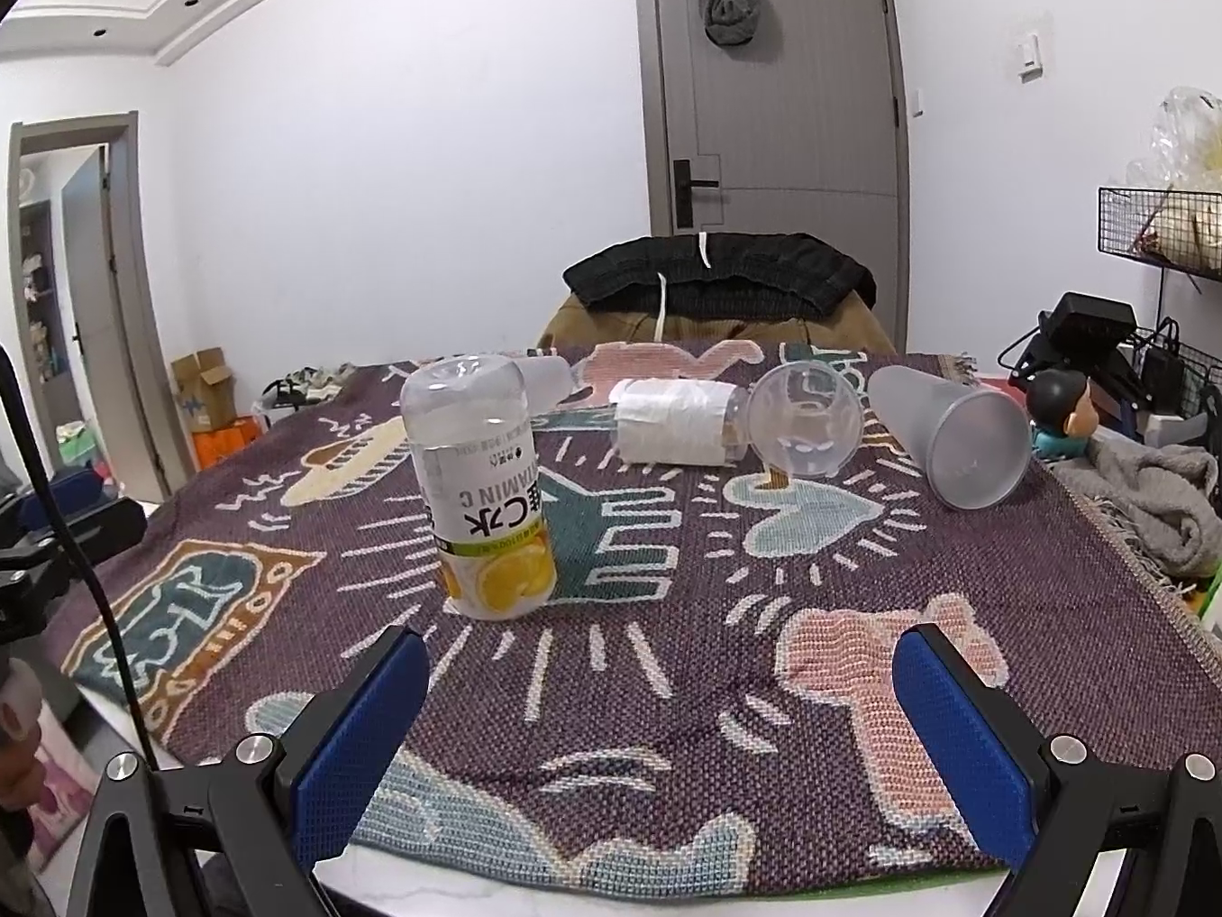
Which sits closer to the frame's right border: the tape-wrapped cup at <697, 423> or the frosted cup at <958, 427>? The frosted cup
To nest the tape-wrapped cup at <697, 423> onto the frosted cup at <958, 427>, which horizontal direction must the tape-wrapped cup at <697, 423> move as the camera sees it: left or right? Right
